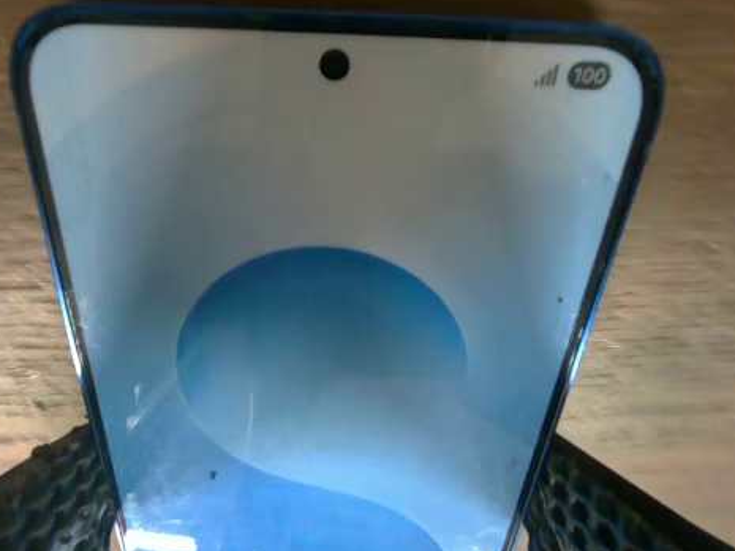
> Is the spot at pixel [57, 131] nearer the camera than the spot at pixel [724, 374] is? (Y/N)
Y.
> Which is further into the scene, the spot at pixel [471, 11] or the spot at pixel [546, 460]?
spot at pixel [546, 460]
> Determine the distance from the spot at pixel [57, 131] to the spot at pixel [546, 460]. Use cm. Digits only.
8.7
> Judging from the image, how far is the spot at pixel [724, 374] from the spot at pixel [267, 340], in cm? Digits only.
8.3
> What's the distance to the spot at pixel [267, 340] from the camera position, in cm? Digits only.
7.2
